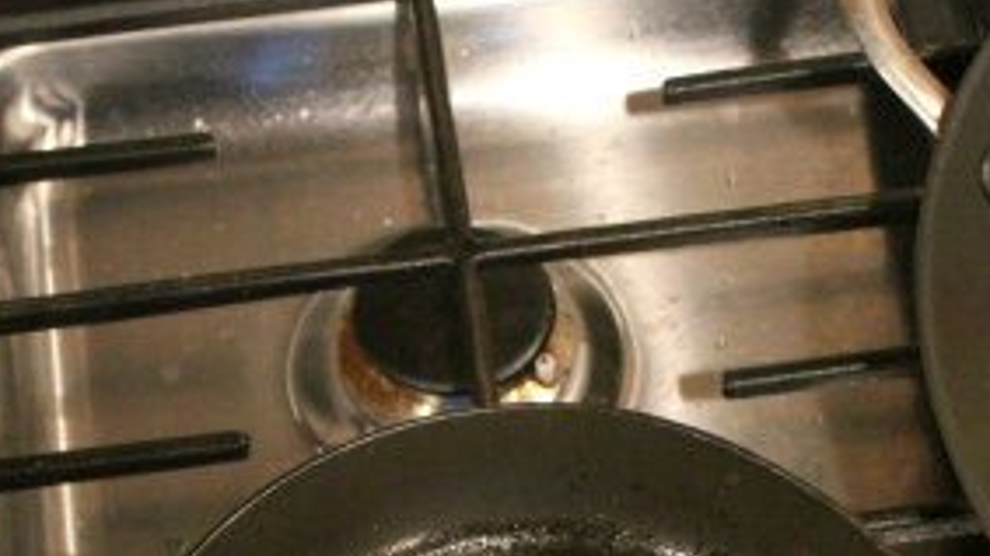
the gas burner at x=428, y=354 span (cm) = 9
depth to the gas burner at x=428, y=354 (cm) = 79
